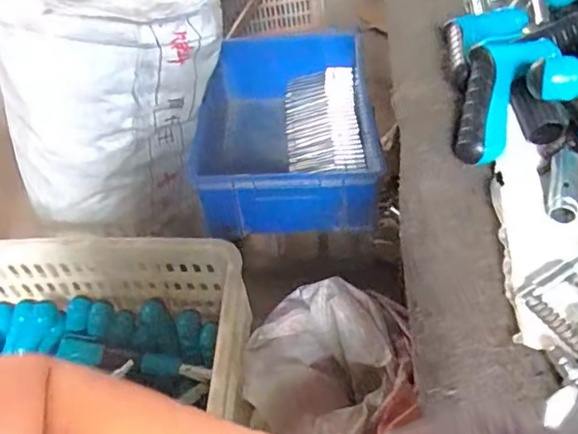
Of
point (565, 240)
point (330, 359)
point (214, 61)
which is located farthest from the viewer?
point (214, 61)

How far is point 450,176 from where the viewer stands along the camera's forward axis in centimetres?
49.0

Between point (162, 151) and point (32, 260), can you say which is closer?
point (32, 260)

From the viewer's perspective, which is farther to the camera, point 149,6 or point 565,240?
point 149,6

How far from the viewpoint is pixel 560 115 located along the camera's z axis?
0.490 metres

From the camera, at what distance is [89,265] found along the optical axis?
0.844 meters

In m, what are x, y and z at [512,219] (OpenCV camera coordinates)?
(0.183, 0.002, 0.441)

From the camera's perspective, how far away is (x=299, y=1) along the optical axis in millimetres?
1709

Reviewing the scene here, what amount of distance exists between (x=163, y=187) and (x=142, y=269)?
0.764 ft

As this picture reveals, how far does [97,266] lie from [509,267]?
2.099 feet

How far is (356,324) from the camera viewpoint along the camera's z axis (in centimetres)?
74.6

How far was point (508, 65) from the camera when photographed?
474 millimetres

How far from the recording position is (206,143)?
3.424 ft

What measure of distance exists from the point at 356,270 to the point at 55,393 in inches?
34.07

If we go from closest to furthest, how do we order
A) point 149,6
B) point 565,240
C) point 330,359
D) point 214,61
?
point 565,240 → point 149,6 → point 330,359 → point 214,61

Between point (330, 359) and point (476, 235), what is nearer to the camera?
point (476, 235)

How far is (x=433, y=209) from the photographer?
0.474 m

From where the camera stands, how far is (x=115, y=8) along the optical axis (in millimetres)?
713

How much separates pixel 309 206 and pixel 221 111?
0.928 ft

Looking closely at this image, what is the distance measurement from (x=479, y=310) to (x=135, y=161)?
0.687 metres

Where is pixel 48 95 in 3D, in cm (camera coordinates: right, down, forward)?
(-38.0, -19.2, 86.4)

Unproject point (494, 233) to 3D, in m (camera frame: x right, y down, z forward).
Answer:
(0.168, 0.014, 0.441)

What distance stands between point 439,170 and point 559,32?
0.206 m
